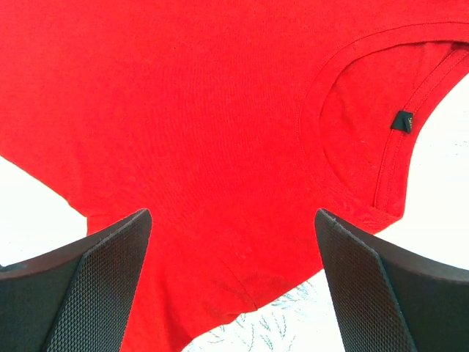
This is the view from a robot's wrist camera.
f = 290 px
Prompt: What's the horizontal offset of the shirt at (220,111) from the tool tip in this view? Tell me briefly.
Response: 0.013 m left.

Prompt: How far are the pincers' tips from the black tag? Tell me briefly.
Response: That's about 0.176 m.

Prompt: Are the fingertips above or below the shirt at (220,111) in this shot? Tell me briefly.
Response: The fingertips appear below the shirt at (220,111) in the shot.

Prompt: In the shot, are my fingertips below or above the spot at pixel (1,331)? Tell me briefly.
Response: The fingertips appear above the spot at pixel (1,331) in the shot.

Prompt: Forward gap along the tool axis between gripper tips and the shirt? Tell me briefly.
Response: 0.149 m from the fingertips.

